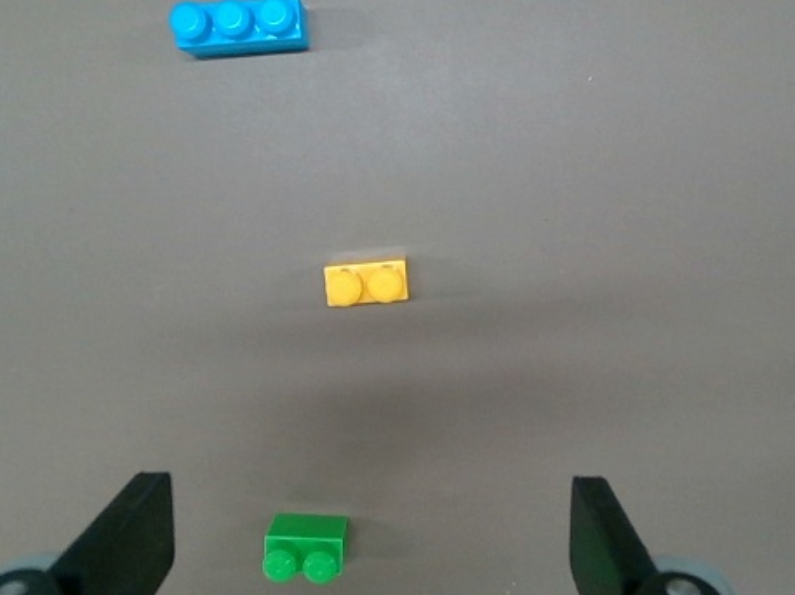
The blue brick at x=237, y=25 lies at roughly 19.2in from the camera.
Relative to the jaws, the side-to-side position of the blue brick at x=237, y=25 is 4.8in left.
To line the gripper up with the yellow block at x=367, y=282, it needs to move 1.1in left.
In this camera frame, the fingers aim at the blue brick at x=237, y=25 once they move up.
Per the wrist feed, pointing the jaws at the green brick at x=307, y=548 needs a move down.
